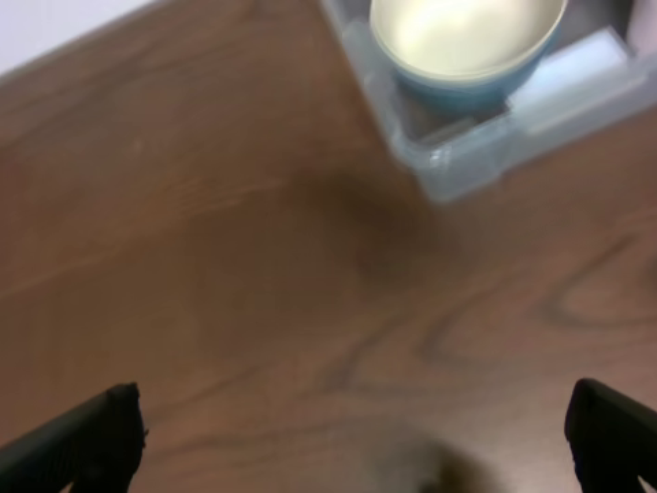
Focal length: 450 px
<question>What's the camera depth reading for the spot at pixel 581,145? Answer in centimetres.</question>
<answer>41.8 cm.</answer>
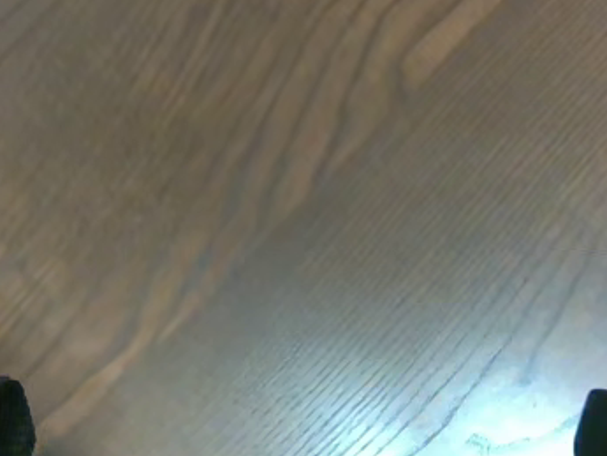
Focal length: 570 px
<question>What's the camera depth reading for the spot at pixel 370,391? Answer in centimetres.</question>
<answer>36.1 cm.</answer>
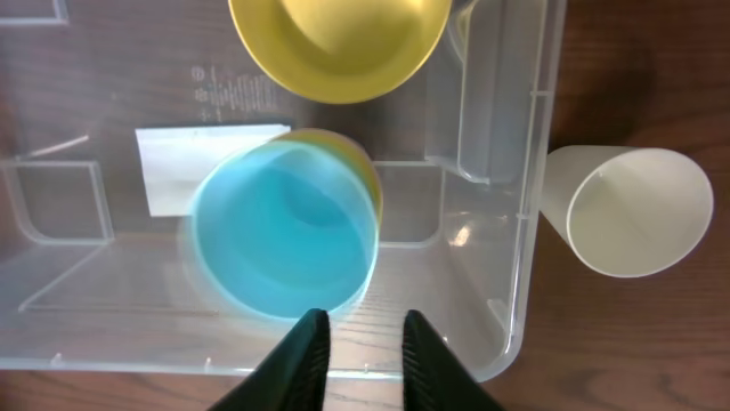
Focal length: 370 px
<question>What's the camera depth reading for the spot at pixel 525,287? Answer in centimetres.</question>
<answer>16.5 cm.</answer>
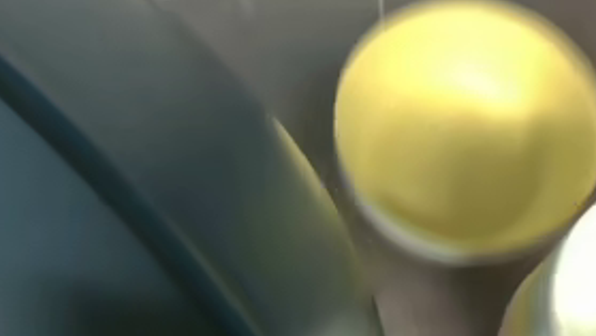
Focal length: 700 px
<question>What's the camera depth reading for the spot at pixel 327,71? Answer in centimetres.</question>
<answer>35.2 cm.</answer>
